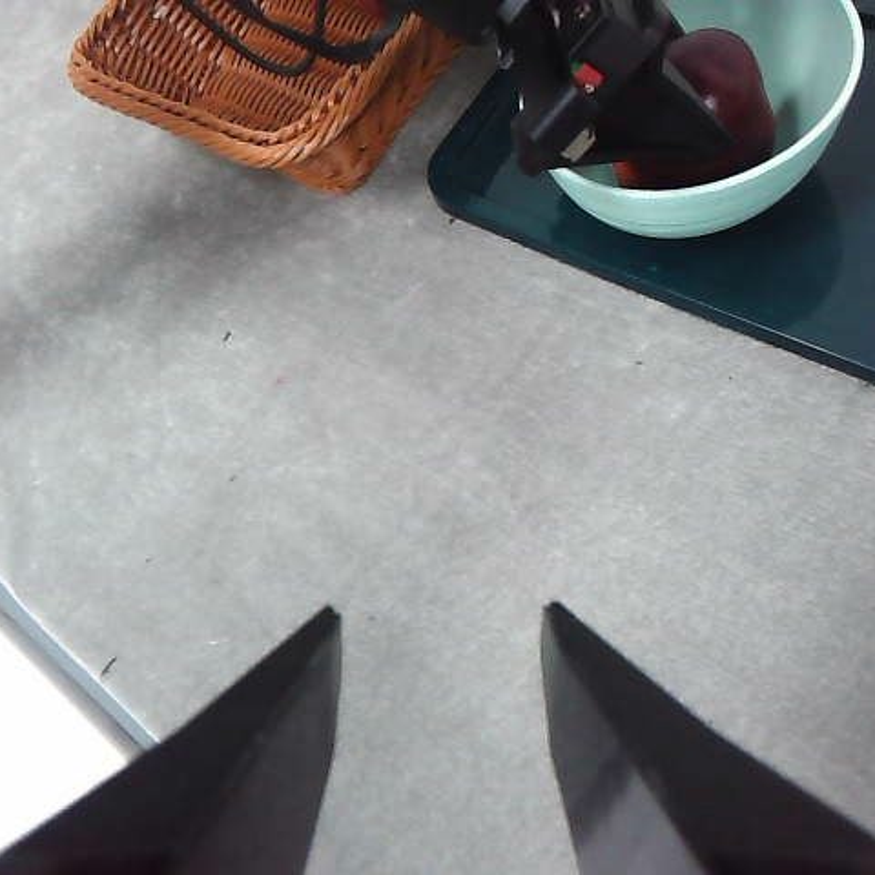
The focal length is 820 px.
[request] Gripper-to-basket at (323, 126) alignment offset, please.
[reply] left 4.9 cm; up 6.8 cm
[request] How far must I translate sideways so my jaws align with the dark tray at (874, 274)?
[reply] right 15.9 cm
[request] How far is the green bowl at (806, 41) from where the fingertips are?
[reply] 29.0 cm
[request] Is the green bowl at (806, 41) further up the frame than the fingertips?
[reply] yes
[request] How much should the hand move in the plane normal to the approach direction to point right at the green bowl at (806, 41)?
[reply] right 13.7 cm; up 9.8 cm
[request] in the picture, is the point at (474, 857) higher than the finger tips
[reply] no
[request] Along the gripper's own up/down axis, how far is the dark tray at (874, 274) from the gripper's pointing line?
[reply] up 1.8 cm
